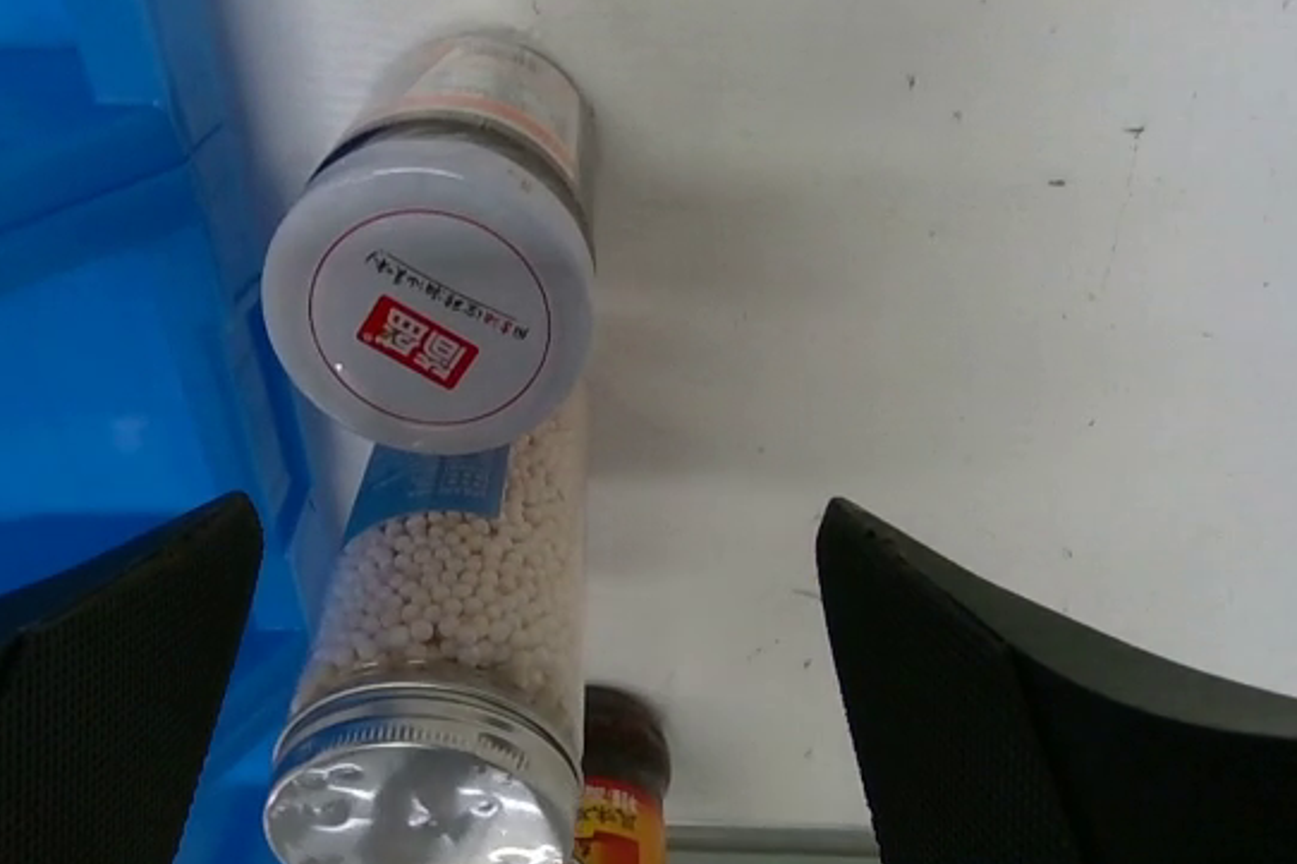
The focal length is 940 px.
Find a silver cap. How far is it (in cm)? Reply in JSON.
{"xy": [422, 798], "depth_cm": 16.2}
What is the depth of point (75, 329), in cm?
27.9
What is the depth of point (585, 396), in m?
0.282
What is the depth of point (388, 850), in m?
0.170
